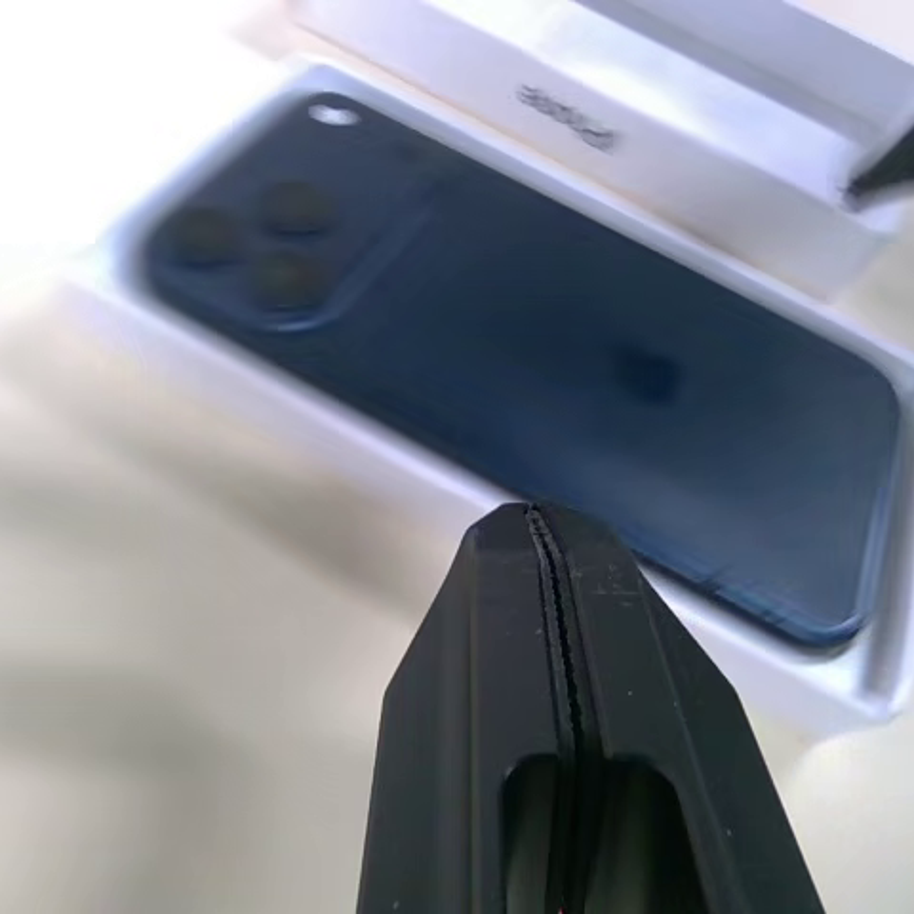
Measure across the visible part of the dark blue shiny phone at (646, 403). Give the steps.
Physical size ~ 14.4 cm
Opposite edges: (215, 175), (886, 531)
Size in the image = sqrt((886 - 215)**2 + (531 - 175)**2) = 760 px
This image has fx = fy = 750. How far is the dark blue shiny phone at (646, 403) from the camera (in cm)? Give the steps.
Depth = focal length * physical size / size in the image = 750 * 14.4 / 760 = 14.2 cm
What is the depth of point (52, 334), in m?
0.14
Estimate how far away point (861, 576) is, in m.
0.13
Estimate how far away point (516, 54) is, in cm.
19.1
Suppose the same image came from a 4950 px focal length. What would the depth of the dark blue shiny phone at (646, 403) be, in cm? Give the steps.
Depth = focal length * physical size / size in the image = 4950 * 14.4 / 760 = 93.8 cm
